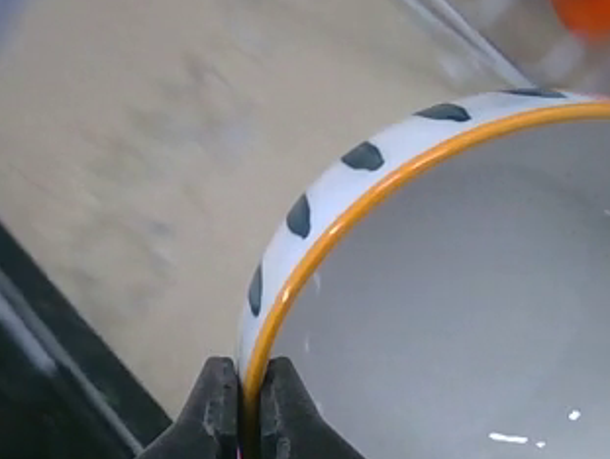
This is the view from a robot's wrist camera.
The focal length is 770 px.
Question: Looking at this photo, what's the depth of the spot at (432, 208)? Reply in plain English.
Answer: About 16.3 cm from the camera.

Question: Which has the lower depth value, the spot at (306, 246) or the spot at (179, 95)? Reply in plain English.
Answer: The spot at (306, 246) is closer to the camera.

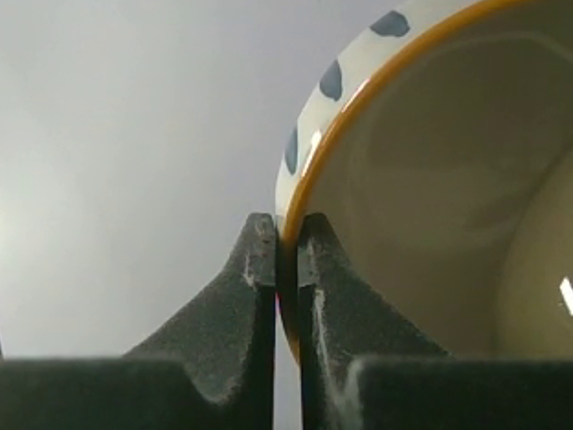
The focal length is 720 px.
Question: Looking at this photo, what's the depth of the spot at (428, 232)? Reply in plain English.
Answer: About 18.0 cm from the camera.

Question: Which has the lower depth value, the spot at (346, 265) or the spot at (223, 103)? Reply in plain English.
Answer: The spot at (346, 265) is closer to the camera.

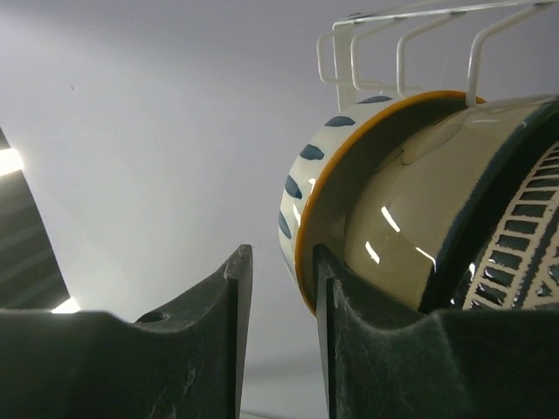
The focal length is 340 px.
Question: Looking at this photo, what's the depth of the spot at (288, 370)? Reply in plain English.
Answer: About 70.3 cm from the camera.

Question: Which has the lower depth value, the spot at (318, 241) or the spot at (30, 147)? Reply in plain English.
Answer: The spot at (318, 241) is closer to the camera.

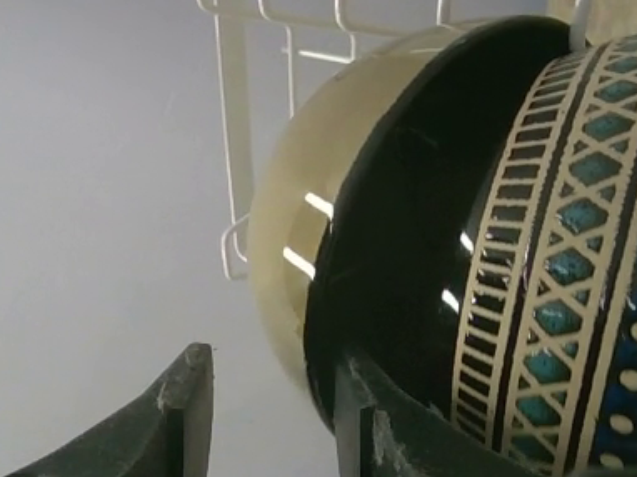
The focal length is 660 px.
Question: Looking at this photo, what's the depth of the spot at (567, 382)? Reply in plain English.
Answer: About 10.1 cm from the camera.

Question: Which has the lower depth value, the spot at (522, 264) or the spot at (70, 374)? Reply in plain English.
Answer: The spot at (522, 264) is closer to the camera.

